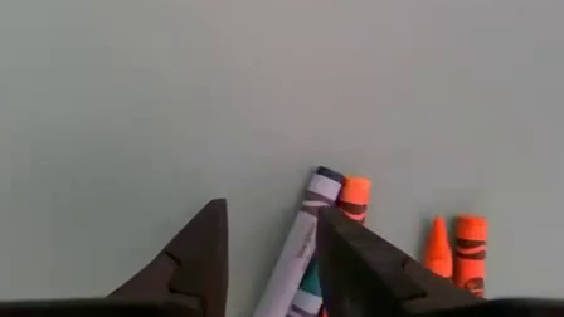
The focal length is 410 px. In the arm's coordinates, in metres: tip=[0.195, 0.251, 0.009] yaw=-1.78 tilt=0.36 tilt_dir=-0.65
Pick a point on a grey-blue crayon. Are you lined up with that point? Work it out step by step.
Grey-blue crayon: pixel (297, 255)
Spot straight below the gripper: (268, 217)
Gap right in the image ≈ 0.008 m
Gap up in the image ≈ -0.012 m
Image right, in the arm's axes = (cos(yaw), sin(yaw)) = (cos(-1.78), sin(-1.78)) = (-0.208, -0.978)
Image up, in the arm's axes = (-sin(yaw), cos(yaw)) = (0.978, -0.208)
Move = gap right × image right + gap up × image up = 0.008 × (-0.208, -0.978) + (-0.012) × (0.978, -0.208) = (-0.013, -0.005) m
Goal = tip + move = (0.195, 0.251) + (-0.013, -0.005) = (0.182, 0.246) m
Distance to move = √((-0.013)² + (-0.005)²) = 0.014 m
Lined up (within 0.02 m)? 0.014 < 0.02, so yes
